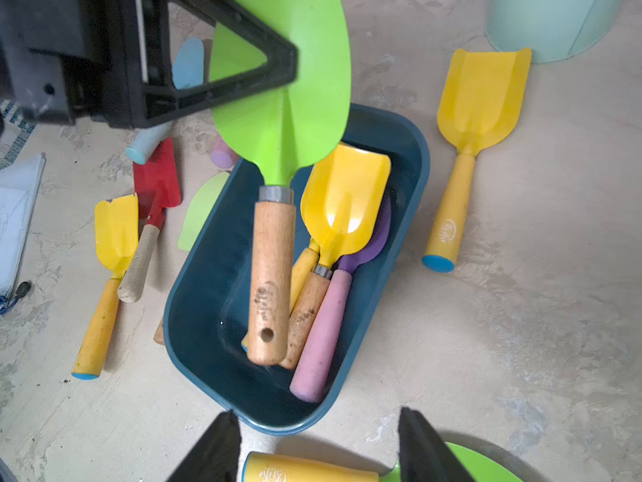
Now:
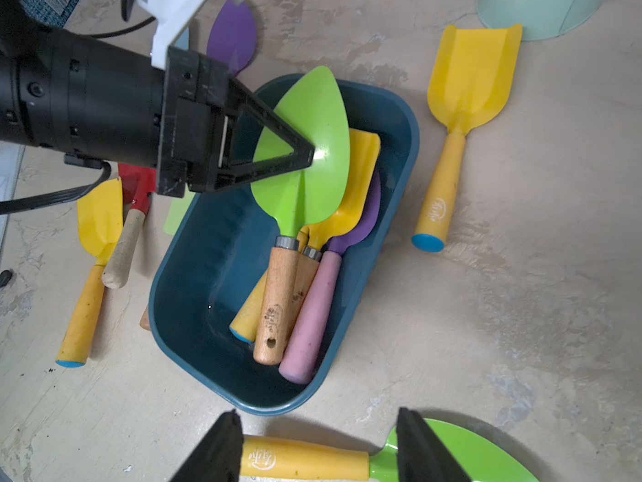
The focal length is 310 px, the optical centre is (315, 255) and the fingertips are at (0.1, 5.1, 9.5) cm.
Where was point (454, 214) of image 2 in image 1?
[464, 234]
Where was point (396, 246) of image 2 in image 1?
[406, 266]
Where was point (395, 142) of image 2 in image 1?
[405, 163]
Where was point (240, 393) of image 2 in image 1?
[251, 410]
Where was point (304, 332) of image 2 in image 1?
[314, 351]
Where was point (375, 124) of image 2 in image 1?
[386, 145]
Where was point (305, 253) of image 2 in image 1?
[317, 271]
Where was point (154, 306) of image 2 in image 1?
[168, 320]
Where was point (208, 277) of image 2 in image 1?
[220, 293]
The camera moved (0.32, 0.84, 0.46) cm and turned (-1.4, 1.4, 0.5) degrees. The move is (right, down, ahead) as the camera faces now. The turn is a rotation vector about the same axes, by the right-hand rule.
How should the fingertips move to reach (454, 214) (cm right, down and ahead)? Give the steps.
In image 1: (464, 234)
Lens distortion: small, but non-square pixels can throw off triangulation
Depth by eye ≈ 27.2 cm
Right of the camera ≈ 12.2 cm
Down from the camera ≈ -3.3 cm
From the fingertips = (right, down, depth) - fingertips = (12.2, -3.3, 27.2) - (0.1, 5.1, 9.5) = (12.1, -8.4, 17.7) cm
Would closing now pinch that exact spot? no
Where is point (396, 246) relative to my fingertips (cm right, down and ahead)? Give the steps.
In image 1: (406, 266)
Lens distortion: small, but non-square pixels can throw off triangulation
Depth by eye ≈ 27.9 cm
Right of the camera = (x - centre x) * depth / focal length = (396 - 315) * 27.9 / 310 = 7.3 cm
Down from the camera = (y - centre y) * depth / focal length = (246 - 255) * 27.9 / 310 = -0.8 cm
From the fingertips = (right, down, depth) - fingertips = (7.3, -0.8, 27.9) - (0.1, 5.1, 9.5) = (7.2, -5.9, 18.4) cm
Would closing now pinch that exact spot? no
